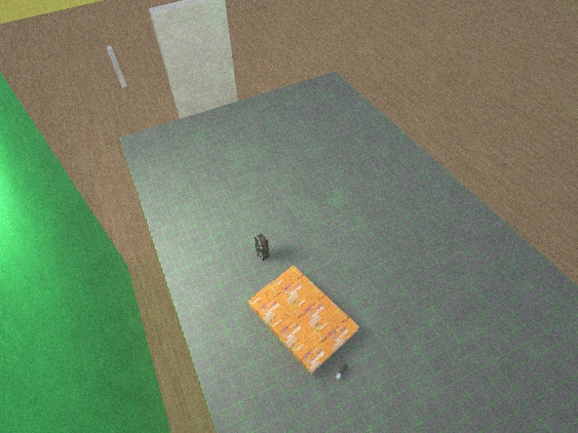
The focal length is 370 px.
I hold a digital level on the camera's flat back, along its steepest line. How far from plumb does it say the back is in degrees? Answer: approx. 51°
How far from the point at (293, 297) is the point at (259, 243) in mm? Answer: approx. 165 millimeters
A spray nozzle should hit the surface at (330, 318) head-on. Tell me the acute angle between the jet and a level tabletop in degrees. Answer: approx. 90°
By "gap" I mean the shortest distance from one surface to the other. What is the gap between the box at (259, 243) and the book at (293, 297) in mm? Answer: approx. 75 millimeters
